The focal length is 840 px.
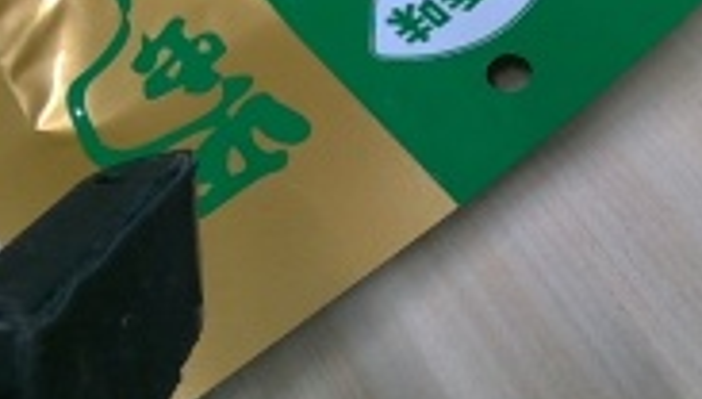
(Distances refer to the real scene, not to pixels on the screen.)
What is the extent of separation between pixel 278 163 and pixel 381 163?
1.8 cm

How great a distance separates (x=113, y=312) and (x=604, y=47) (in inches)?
4.13

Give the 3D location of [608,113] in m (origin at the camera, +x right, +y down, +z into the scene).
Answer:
(0.047, -0.016, 0.147)

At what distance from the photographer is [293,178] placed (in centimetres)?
14.4

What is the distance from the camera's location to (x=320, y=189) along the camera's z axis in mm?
143

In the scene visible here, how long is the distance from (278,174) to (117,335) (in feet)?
0.229

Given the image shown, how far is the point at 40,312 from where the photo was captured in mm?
66

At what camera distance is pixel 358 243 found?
0.454ft

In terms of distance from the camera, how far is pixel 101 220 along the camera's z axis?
0.080 meters

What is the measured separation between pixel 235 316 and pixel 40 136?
0.049 metres

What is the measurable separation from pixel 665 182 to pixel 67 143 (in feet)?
0.342

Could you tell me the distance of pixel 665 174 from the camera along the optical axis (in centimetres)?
14.1

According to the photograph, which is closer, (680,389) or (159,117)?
(680,389)

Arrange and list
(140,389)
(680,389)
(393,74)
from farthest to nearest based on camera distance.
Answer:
(393,74) > (680,389) > (140,389)

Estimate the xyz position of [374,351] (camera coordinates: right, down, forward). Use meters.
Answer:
(0.004, 0.023, 0.133)

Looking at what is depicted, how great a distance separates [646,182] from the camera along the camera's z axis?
14.1cm

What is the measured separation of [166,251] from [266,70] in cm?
7.0

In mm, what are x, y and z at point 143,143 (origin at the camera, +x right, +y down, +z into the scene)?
(-35, -10, 149)

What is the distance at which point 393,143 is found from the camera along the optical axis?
0.475 ft

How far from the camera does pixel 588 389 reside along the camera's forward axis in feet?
0.420

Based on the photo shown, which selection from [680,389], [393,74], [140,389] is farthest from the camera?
[393,74]

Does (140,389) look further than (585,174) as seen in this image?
No
